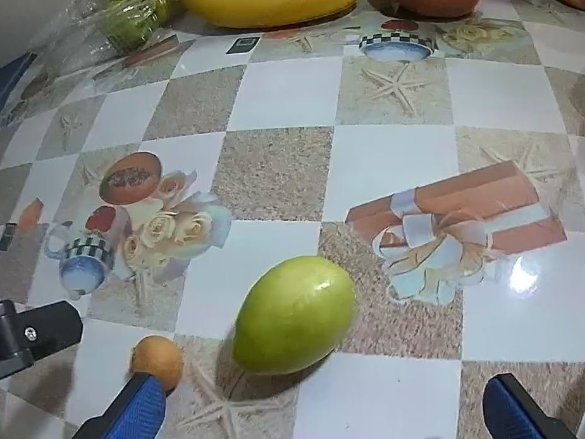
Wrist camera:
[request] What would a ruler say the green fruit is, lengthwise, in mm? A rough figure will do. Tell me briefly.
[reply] That's around 54mm.
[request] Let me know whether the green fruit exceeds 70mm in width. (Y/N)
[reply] N
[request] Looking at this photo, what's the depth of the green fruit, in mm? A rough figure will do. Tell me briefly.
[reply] The camera is 135mm from the green fruit.
